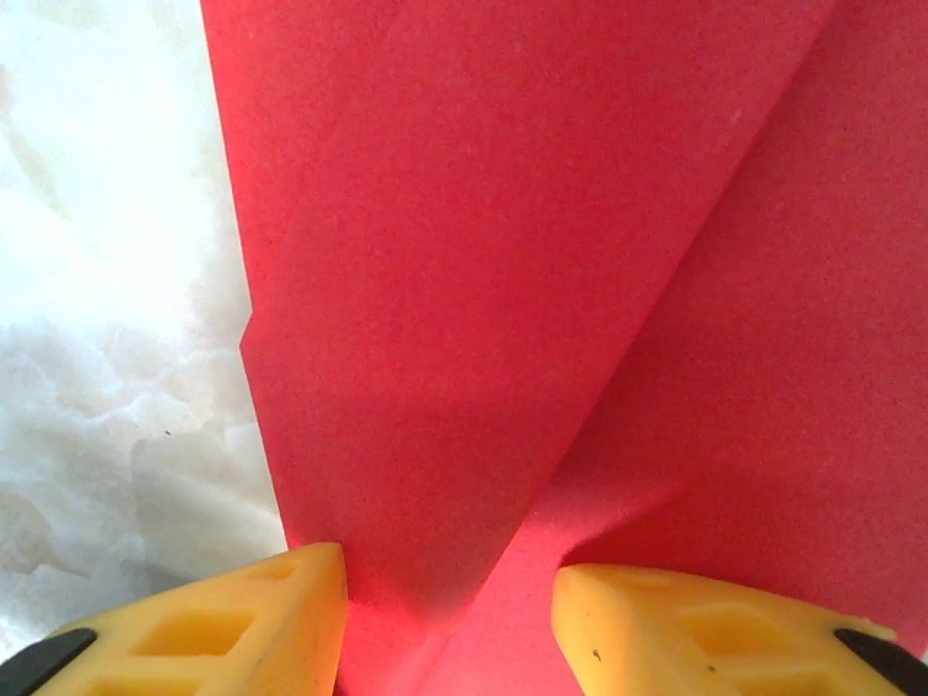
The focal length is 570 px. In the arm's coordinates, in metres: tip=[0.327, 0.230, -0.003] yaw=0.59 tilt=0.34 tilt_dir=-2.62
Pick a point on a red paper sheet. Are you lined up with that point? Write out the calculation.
Red paper sheet: pixel (479, 184)
Where the gripper would land: (468, 569)
Gap right in the image ≈ 0.002 m
Gap up in the image ≈ 0.061 m
Image right, in the arm's axes = (cos(yaw), sin(yaw)) = (cos(0.59), sin(0.59)) = (0.831, 0.556)
Image up, in the arm's axes = (-sin(yaw), cos(yaw)) = (-0.556, 0.831)
Move = gap right · image right + gap up · image up = 0.002 · (0.831, 0.556) + 0.061 · (-0.556, 0.831) = (-0.032, 0.052) m
New position = tip + move = (0.327, 0.230) + (-0.032, 0.052) = (0.295, 0.282) m
Distance to move = √((-0.032)² + 0.052²) = 0.061 m
Lined up (within 0.02 m)? 0.061 ≥ 0.02, so no
